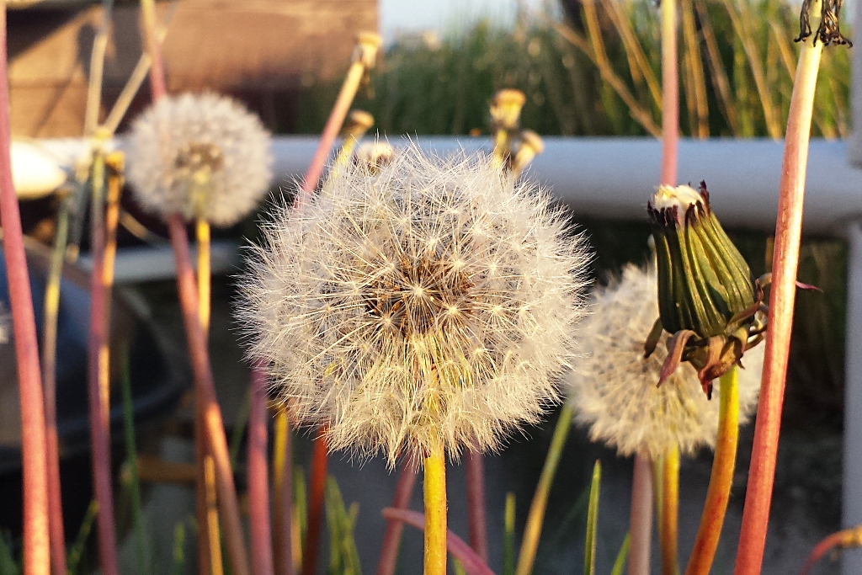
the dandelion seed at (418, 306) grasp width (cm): 4.2
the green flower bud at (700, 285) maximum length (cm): 2.6
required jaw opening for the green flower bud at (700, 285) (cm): 1.2
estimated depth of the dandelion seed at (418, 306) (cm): 14.3
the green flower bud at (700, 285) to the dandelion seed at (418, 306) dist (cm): 3.5
